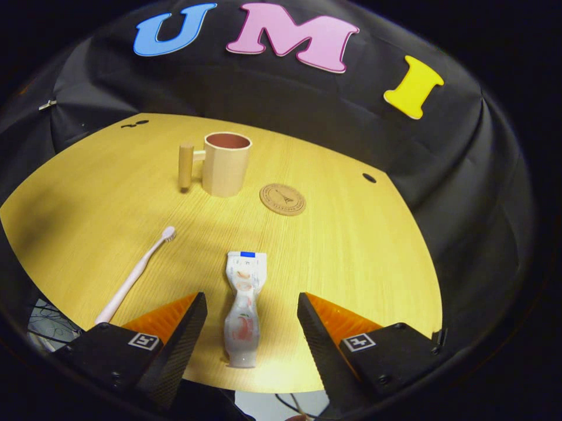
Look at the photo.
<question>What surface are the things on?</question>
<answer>They are on a light wooden tabletop.</answer>
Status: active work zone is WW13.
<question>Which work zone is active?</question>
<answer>The active work zone is WW13.</answer>
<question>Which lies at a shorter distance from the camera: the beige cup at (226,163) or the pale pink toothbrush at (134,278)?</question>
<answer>The pale pink toothbrush.</answer>
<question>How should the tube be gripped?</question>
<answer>Gently, without squeezing it hard.</answer>
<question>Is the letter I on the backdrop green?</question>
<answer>No, the letter I is yellow.</answer>
